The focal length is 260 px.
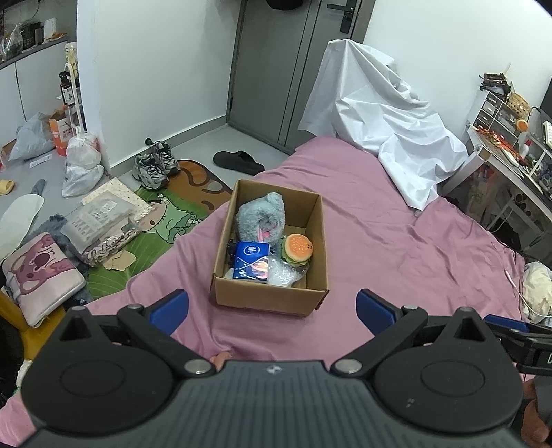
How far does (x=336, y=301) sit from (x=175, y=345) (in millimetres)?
387

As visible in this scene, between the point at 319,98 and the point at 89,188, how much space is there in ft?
3.742

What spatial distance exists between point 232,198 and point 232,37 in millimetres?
1403

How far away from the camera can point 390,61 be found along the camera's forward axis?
0.844 m

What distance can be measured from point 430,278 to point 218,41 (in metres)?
1.535

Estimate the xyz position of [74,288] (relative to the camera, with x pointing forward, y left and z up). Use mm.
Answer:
(676, 689, -200)

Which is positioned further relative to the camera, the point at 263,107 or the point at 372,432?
the point at 263,107

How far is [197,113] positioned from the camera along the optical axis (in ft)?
4.687

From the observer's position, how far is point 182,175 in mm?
1243

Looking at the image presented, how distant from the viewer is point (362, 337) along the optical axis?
375 mm

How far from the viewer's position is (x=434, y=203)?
64.7 centimetres

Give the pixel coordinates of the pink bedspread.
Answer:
(397, 241)

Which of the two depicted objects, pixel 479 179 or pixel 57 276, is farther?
pixel 479 179

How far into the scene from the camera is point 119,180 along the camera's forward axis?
1122 millimetres

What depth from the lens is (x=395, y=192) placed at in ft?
2.155

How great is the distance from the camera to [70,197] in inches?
38.83

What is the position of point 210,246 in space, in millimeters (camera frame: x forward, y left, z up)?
(437, 108, -27)
